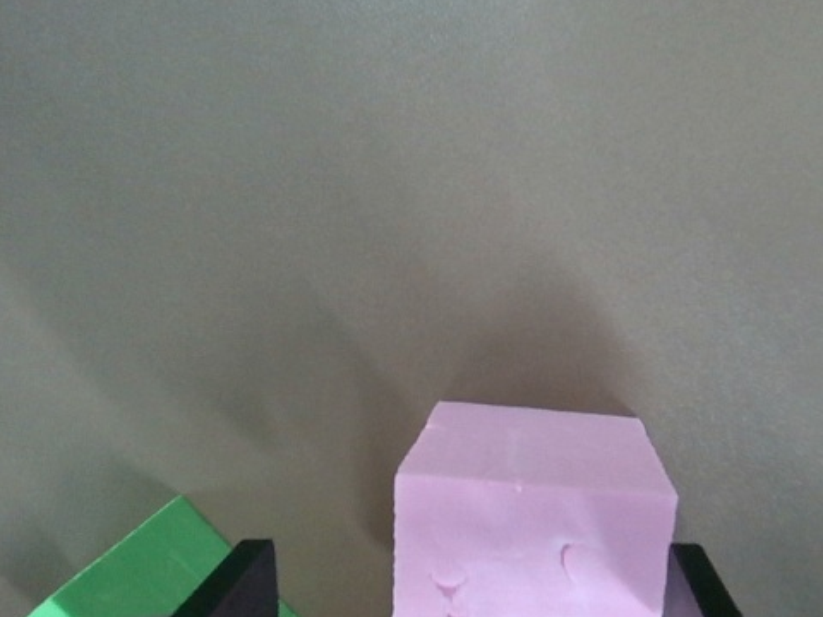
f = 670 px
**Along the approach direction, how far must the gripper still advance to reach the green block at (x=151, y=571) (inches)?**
0.8in

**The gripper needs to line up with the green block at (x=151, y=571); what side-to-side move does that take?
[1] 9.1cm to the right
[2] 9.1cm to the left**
2

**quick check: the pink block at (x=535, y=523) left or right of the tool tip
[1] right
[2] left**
1

